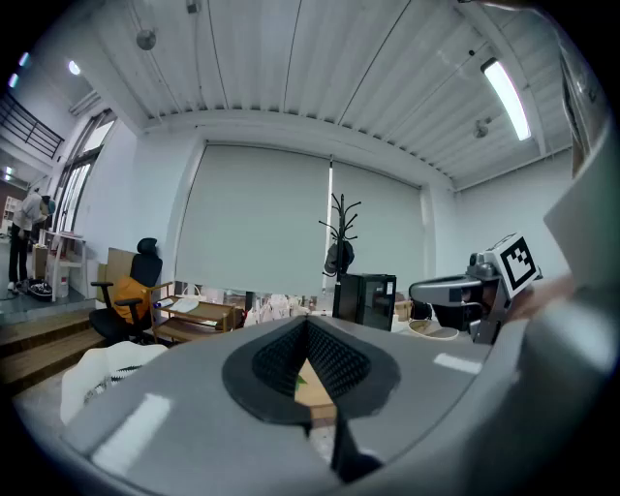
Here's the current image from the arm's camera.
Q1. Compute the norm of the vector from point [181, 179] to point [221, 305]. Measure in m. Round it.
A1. 1.46

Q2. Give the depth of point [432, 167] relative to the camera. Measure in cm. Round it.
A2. 197

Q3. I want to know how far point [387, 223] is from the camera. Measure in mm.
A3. 1912

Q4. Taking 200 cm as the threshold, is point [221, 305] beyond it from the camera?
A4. no

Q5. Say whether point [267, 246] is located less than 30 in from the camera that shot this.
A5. no

